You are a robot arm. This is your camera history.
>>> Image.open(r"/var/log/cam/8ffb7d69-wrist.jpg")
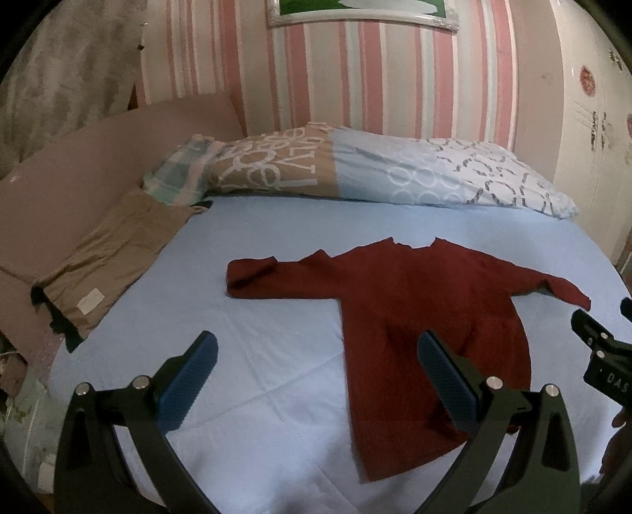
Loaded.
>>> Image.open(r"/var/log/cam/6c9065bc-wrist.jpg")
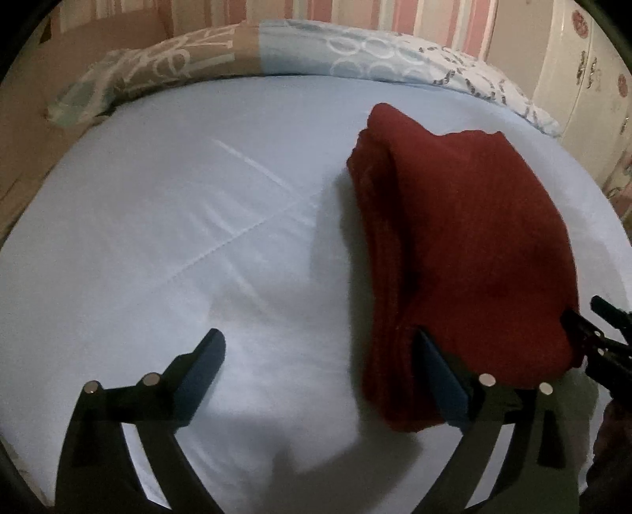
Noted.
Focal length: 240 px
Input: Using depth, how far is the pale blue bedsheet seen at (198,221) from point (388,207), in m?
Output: 0.158 m
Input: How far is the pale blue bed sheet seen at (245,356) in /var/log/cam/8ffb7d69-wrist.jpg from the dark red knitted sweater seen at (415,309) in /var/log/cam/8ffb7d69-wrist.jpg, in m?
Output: 0.330 m
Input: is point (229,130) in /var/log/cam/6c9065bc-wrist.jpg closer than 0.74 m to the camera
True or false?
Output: true
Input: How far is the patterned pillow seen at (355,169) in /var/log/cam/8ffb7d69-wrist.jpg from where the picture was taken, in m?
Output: 0.836 m
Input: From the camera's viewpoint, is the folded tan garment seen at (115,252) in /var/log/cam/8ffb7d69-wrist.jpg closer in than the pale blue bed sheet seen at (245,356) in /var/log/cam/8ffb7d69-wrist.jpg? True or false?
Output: false
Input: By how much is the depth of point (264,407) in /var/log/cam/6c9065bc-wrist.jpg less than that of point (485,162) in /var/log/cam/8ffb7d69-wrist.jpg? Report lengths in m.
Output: 0.765 m
